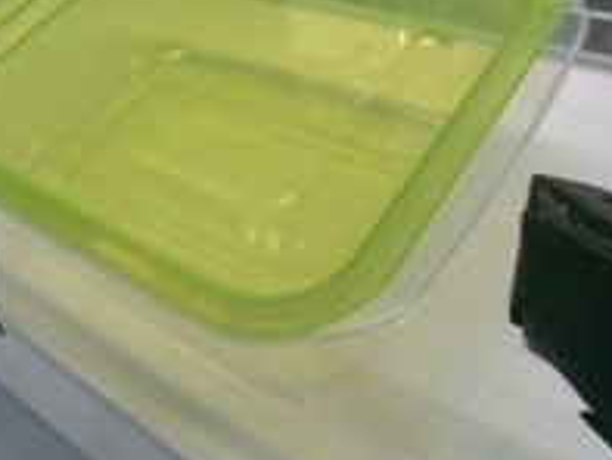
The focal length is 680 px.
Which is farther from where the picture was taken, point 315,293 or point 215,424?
point 215,424

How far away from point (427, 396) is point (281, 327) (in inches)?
2.17

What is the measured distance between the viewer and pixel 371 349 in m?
0.15

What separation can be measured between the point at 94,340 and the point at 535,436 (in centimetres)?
9.8

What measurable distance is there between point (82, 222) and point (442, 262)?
0.08m

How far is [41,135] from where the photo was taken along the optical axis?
0.579ft

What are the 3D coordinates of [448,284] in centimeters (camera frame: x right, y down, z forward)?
(3.1, 1.2, 16.1)

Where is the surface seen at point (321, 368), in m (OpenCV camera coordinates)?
(0.003, 0.030, 0.152)

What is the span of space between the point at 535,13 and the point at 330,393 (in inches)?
3.43

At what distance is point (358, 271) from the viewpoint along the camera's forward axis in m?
0.11

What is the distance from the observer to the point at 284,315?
0.339 ft

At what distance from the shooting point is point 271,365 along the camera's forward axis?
0.502 feet

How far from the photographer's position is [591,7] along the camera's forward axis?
4.983 feet

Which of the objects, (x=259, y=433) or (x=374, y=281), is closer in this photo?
(x=374, y=281)

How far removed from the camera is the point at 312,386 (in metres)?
0.15

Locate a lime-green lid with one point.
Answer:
(228, 119)

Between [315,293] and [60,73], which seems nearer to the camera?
[315,293]

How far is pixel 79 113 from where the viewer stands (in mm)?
183
